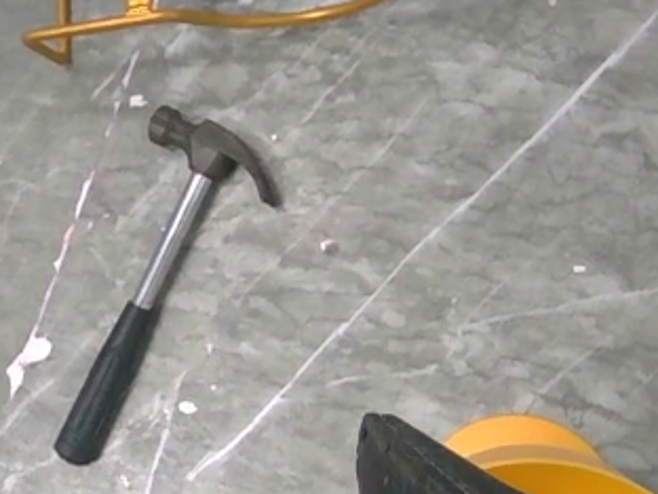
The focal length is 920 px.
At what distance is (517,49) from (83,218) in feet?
0.657

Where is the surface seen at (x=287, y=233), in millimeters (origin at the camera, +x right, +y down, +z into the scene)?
(-19, -6, 405)

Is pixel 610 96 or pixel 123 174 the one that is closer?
pixel 610 96

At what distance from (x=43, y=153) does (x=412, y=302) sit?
0.186 metres

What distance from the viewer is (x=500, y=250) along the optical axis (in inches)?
15.43

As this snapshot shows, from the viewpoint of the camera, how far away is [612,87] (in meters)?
0.390

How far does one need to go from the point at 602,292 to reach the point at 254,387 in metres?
0.145

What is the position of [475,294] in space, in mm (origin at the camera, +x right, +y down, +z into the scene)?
(57, 20, 392)

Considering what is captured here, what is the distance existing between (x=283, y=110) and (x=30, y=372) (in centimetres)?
17.0

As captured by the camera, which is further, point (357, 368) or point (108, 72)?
point (108, 72)

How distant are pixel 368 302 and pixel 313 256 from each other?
31 millimetres

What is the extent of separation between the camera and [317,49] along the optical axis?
1.342ft

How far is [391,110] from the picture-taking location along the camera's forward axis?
1.321 ft

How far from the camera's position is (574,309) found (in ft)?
1.268

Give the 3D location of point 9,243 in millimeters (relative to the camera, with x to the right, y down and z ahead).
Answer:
(-154, -2, 426)

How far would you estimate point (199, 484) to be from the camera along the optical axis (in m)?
0.404

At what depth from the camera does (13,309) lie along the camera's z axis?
0.424 m

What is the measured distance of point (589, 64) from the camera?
39.2cm

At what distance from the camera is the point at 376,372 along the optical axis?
1.298ft

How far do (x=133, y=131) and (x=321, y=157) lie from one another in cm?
8.8
